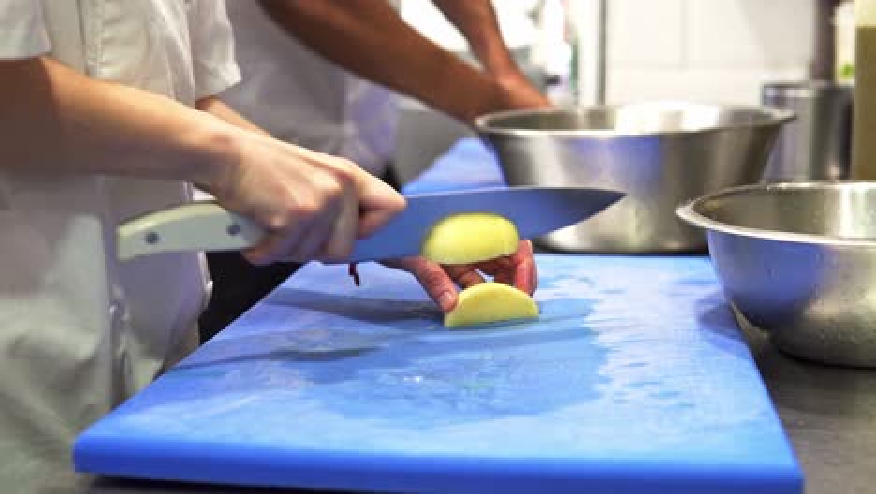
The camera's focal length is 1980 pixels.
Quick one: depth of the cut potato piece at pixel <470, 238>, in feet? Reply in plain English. Relative to the camera, the cut potato piece at pixel <470, 238> sits at a depth of 5.3 feet.
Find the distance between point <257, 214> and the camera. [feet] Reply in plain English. Looking through the camera, point <257, 214> is about 5.0 feet away.
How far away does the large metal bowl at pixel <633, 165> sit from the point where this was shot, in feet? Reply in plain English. The estimated depth of the large metal bowl at pixel <633, 165> from the camera is 6.1 feet.
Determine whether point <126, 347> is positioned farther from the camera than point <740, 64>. no
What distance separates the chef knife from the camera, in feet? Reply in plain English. From the lens, the chef knife is about 5.3 feet away.
